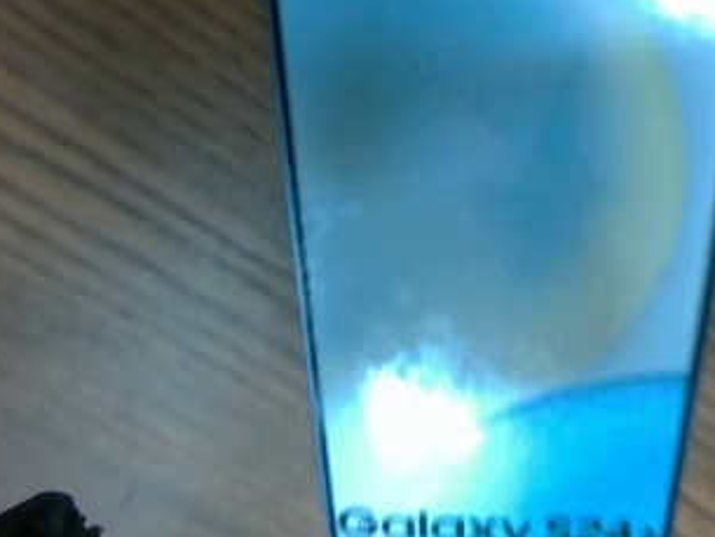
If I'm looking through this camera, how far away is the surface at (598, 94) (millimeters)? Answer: 119 millimeters
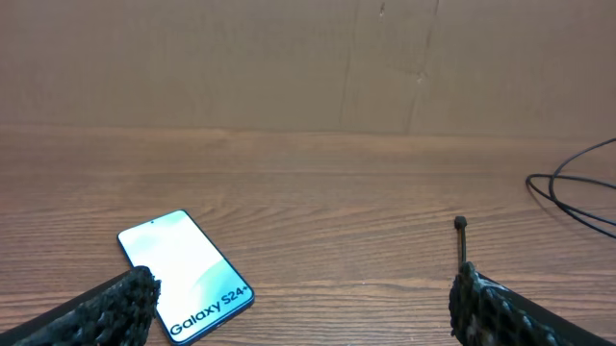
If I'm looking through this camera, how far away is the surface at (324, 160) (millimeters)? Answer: 532 millimeters
